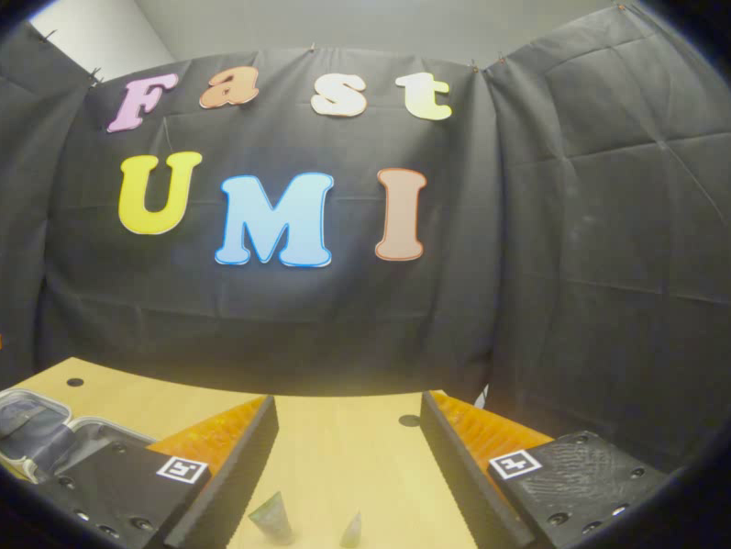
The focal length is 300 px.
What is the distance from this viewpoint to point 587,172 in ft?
1.91

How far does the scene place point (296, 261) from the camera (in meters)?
0.76

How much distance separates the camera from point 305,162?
2.532 feet

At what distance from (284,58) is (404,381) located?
1.32 m

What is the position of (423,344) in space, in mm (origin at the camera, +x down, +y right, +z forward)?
(232, 170, 823)

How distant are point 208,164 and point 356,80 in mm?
593

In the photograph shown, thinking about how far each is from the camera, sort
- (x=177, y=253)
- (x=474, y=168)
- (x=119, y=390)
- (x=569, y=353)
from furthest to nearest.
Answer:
(x=474, y=168)
(x=177, y=253)
(x=569, y=353)
(x=119, y=390)

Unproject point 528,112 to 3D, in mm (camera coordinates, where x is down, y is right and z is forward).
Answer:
(-608, 564, 733)

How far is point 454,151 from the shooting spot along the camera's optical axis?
0.85m

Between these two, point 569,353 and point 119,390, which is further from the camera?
point 569,353

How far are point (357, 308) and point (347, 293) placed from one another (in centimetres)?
5.3

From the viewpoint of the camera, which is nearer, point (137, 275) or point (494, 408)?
point (137, 275)

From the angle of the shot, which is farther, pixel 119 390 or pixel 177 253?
pixel 177 253

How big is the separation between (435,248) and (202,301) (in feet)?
2.25

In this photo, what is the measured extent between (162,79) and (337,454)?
4.797 feet

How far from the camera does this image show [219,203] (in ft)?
2.41

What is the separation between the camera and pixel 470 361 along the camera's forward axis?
0.84 meters

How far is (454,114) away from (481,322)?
2.631ft

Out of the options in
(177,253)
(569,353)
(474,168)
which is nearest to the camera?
(569,353)

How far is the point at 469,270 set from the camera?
2.725 ft

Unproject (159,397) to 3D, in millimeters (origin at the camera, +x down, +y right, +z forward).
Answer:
(337, -477, 504)

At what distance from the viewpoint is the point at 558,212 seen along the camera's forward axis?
2.225 feet

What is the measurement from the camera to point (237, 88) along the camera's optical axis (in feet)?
2.42
